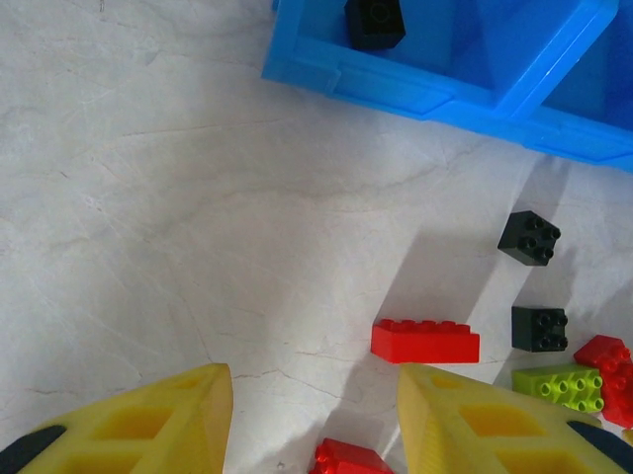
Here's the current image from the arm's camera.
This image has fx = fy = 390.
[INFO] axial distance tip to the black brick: 8.7 inches.
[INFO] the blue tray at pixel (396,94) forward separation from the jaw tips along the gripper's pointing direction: 7.4 inches.
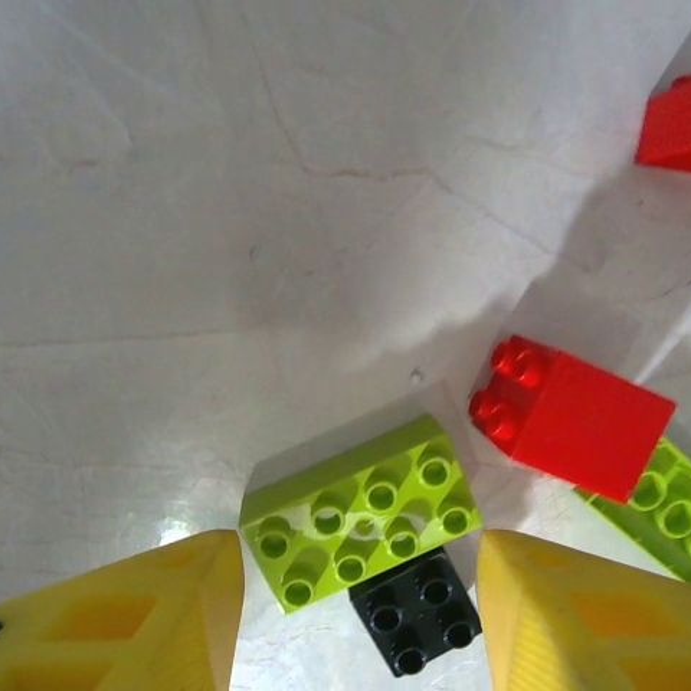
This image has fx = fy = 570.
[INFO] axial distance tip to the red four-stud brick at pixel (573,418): 2.2 inches.
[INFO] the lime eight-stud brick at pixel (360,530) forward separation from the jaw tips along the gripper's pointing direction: 2.0 inches.
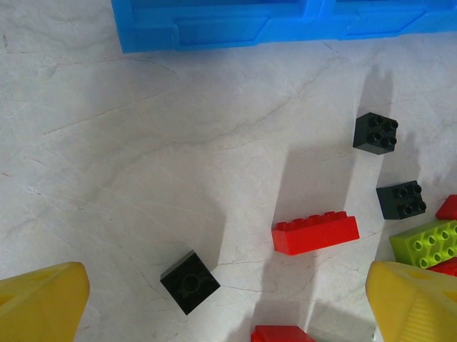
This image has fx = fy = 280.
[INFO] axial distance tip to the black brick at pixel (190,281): 3.2 inches.
